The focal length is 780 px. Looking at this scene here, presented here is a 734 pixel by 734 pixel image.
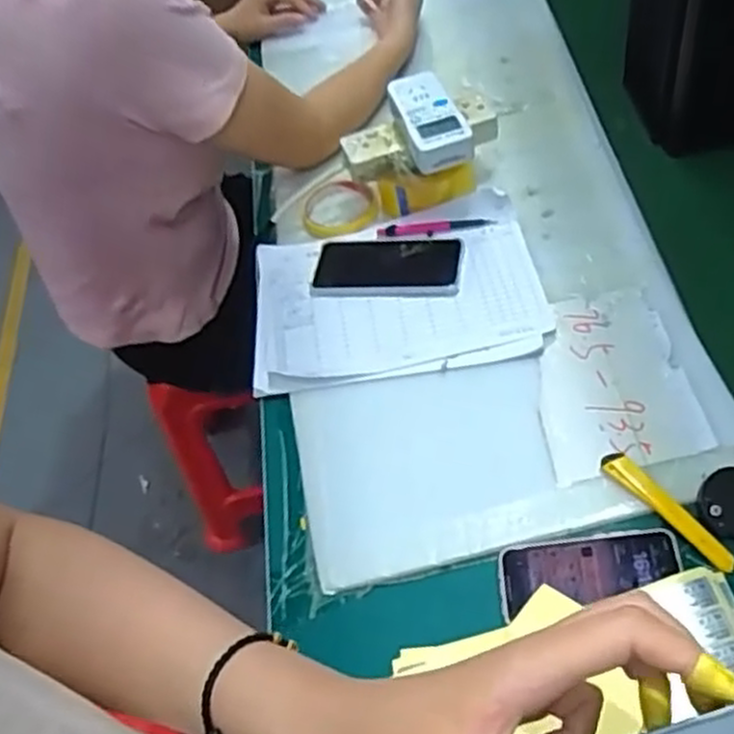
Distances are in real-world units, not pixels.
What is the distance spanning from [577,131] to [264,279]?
0.426 metres

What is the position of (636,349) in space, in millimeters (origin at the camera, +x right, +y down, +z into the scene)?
(262, -17, 729)

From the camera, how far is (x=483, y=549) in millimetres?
644

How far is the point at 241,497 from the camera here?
1393 millimetres

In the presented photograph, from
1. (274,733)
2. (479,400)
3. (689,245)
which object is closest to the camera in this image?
(274,733)

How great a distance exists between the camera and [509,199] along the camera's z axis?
86.3 centimetres

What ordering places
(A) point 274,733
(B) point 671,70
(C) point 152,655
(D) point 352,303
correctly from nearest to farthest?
(A) point 274,733
(C) point 152,655
(D) point 352,303
(B) point 671,70

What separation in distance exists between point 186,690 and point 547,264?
638mm

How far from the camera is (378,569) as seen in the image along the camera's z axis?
654 millimetres

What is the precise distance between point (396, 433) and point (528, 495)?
14.5 centimetres

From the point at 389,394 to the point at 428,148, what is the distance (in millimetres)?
255

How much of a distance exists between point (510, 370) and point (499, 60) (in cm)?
54.3

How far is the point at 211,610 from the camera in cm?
34.9

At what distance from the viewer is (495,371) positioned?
755mm

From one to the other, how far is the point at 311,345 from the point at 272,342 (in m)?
0.042

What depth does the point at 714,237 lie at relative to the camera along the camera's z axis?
1.164m

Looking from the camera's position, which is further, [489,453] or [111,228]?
[111,228]

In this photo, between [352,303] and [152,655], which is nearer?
[152,655]

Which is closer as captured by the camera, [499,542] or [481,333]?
[499,542]

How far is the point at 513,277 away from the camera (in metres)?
0.828

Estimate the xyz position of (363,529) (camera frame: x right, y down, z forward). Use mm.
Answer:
(-1, 146, 687)

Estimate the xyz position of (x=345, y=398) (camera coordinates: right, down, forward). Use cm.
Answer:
(-1.8, 3.3, 77.8)

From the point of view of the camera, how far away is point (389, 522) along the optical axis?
68.6 centimetres
